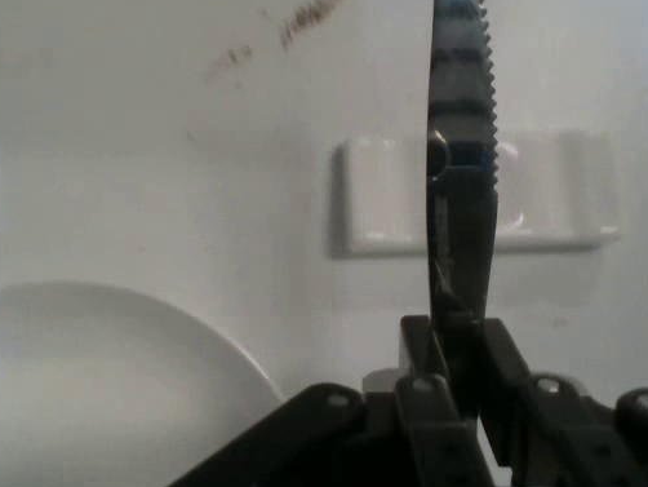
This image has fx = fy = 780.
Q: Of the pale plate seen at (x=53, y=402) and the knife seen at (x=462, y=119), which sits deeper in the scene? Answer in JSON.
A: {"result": "pale plate"}
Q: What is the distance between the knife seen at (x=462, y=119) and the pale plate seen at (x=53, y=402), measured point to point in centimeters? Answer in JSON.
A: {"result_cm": 19.4}
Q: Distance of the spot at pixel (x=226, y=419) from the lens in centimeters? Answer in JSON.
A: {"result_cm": 28.6}
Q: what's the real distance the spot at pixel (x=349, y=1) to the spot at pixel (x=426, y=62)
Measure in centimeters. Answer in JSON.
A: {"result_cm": 3.9}
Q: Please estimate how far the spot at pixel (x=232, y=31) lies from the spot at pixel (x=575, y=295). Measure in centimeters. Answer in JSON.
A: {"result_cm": 17.0}
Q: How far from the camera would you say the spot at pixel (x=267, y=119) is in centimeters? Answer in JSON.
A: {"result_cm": 30.5}
